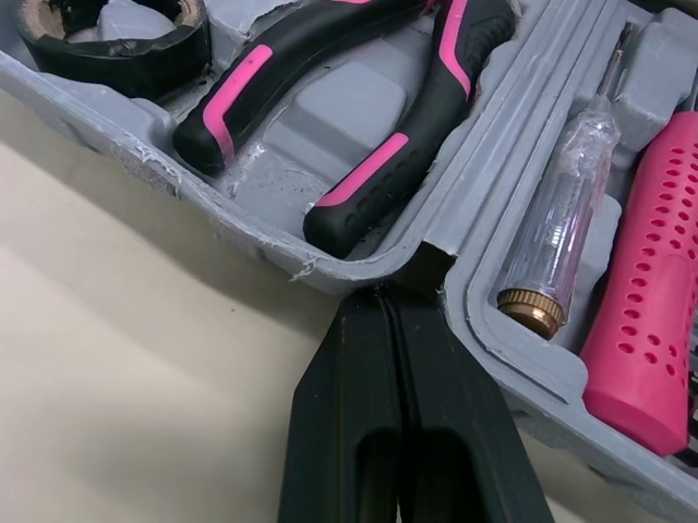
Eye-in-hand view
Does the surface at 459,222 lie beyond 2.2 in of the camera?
Yes
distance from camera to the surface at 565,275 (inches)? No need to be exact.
4 in
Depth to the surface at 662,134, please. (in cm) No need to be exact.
12 cm
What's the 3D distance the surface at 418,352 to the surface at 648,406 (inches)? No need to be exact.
2 in
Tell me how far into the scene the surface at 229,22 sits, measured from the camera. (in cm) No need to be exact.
11 cm
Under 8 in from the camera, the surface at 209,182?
Yes
